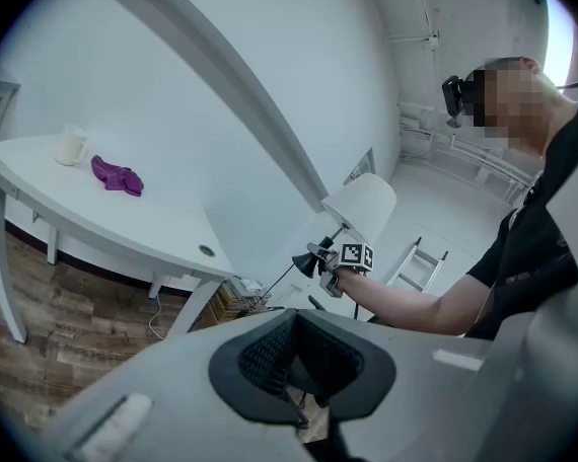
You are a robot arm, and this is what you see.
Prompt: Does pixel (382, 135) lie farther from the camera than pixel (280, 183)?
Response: yes

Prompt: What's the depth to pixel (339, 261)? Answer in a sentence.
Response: The distance from the camera to pixel (339, 261) is 38 centimeters.

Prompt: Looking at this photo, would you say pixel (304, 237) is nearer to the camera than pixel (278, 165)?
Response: no

